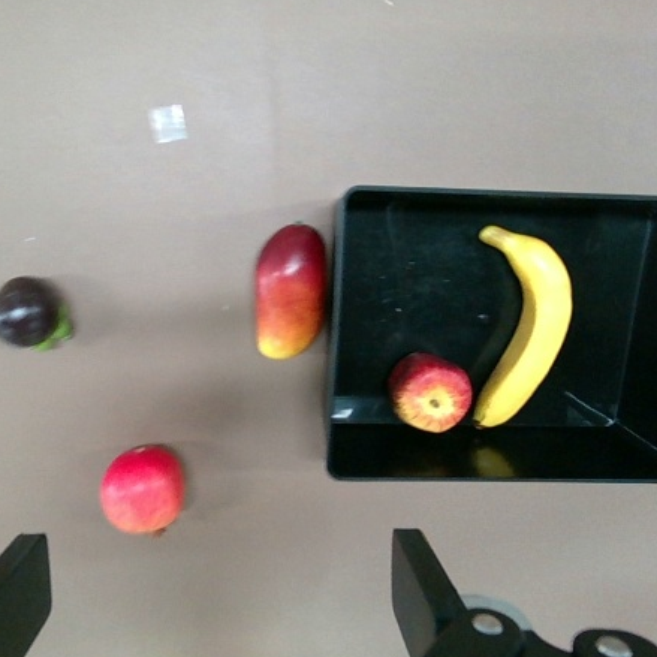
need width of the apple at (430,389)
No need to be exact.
Close to 7 cm.
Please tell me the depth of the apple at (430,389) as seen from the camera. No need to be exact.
51 cm or so.
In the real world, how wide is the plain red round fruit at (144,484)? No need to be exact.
8 cm wide.
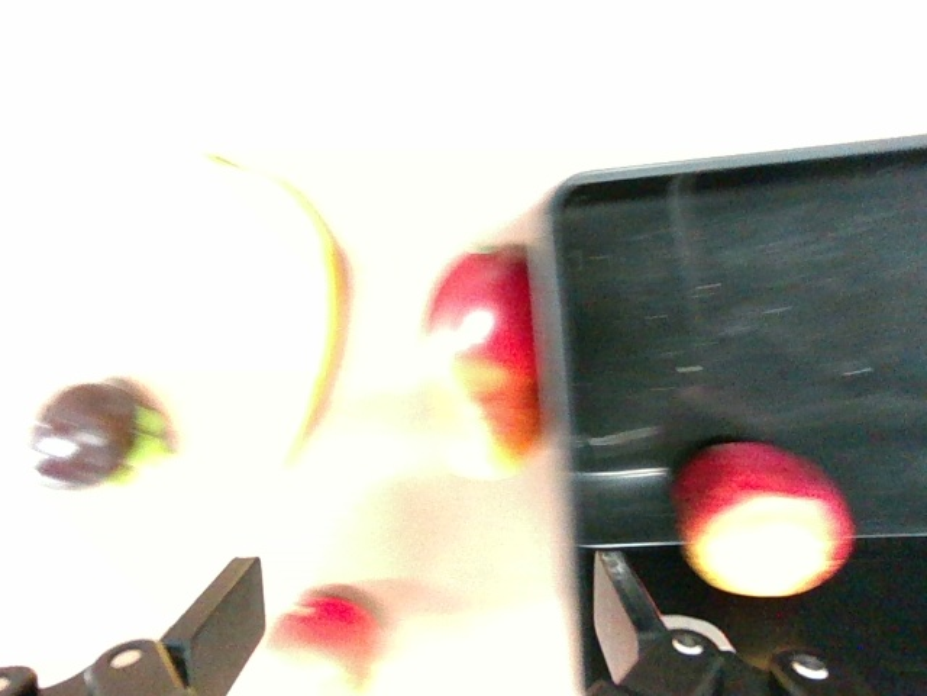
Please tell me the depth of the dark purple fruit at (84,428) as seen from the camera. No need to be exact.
30 cm or so.
